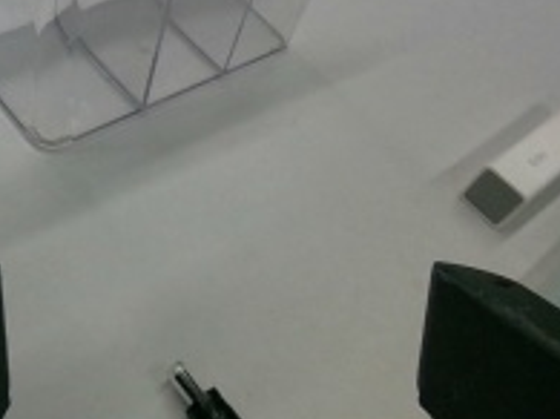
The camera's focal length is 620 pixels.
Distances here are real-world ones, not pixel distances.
(1) How much distance lies between pixel x=305, y=314 and pixel x=104, y=406, point to point?
Solution: about 7.1cm
(2) From the camera, how far is pixel x=521, y=47?
Solution: about 34.2cm
(3) Which is farther away in this picture, pixel x=50, y=1 or pixel x=254, y=233?
Solution: pixel x=254, y=233
(4) does pixel x=78, y=165 sit further than 49cm away from the lens
Yes or no?
Solution: no
(5) How far into the scene is pixel x=305, y=314, counting from the camera?
Solution: about 20.1cm
(6) Depth estimate for pixel x=104, y=406, please.
Solution: about 15.9cm
